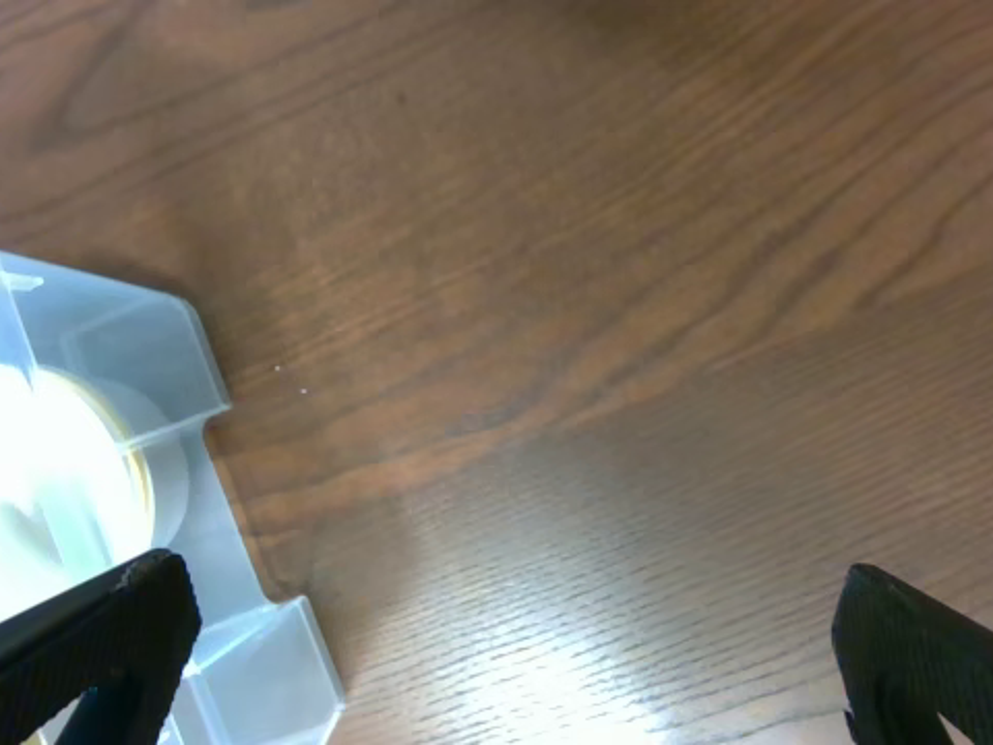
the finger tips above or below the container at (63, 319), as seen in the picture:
below
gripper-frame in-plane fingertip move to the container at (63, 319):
left by 0.181 metres; down by 0.023 metres
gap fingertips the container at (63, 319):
0.258 metres
